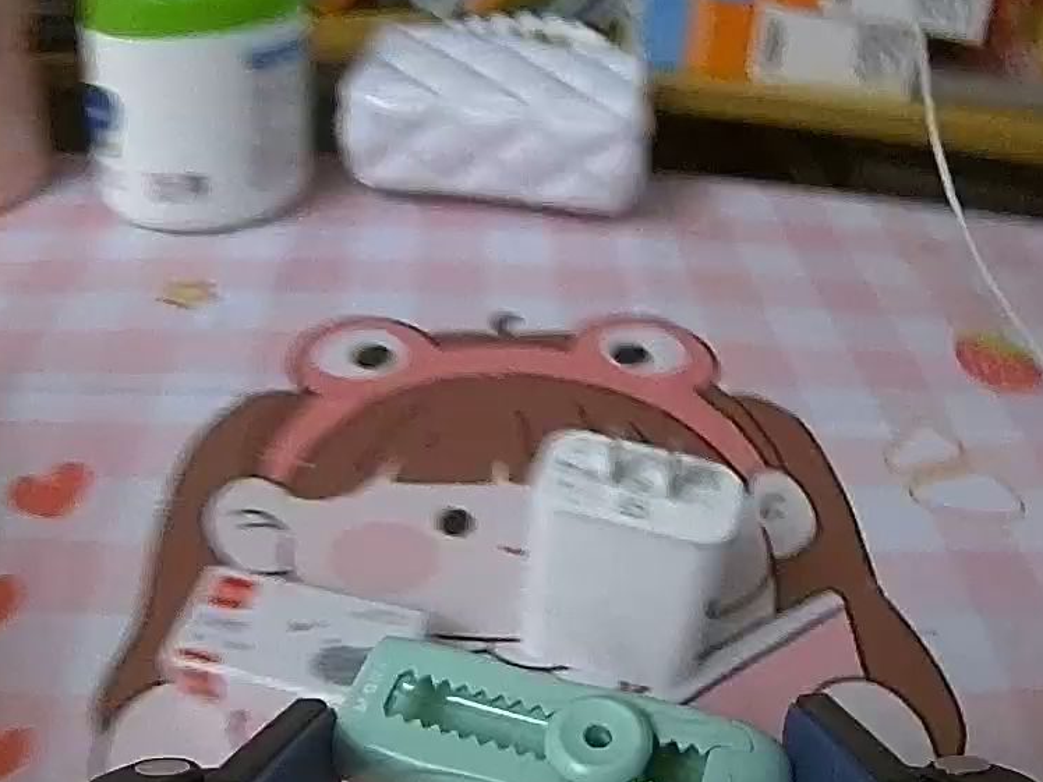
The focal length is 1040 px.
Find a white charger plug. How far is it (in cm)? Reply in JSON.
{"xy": [629, 565], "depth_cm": 22.1}
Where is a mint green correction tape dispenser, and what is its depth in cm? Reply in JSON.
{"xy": [566, 756], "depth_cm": 13.4}
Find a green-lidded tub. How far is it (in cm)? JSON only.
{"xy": [197, 91], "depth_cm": 35.2}
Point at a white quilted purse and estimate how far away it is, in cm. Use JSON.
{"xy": [497, 119], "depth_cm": 39.0}
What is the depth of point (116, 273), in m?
0.365
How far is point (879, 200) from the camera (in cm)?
48.5
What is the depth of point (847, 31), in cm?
47.1
